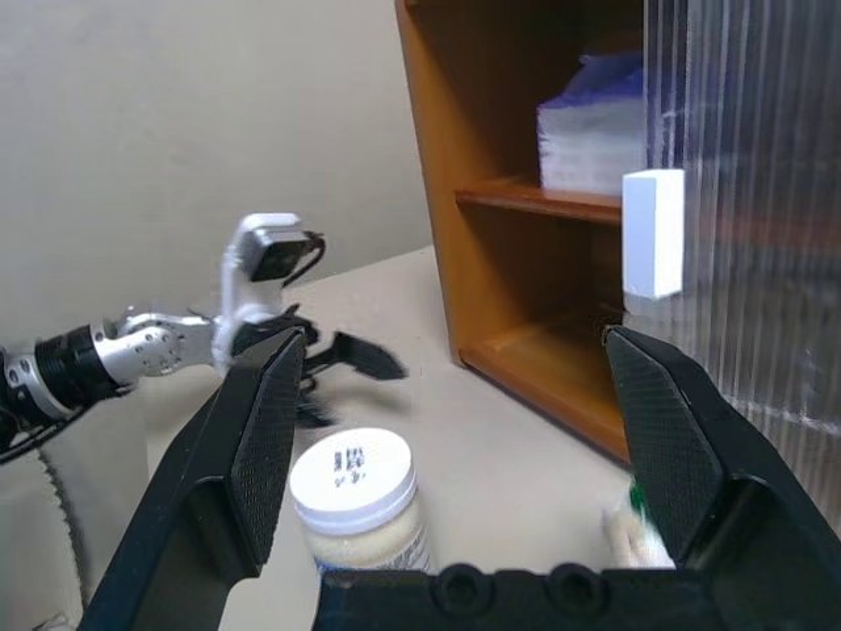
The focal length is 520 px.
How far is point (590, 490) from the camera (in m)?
0.327
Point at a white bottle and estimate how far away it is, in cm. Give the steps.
Location: (351, 483)
Endpoints: (301, 516), (417, 494)
Span in pixels = √((417 − 301)² + (516 − 494)²) = 118 px
Real span ≈ 5.3 cm
Depth = focal length × real span ÷ span in pixels = 520 × 5.3 ÷ 118 = 23.4 cm
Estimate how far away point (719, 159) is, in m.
0.221
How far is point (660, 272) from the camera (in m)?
0.248
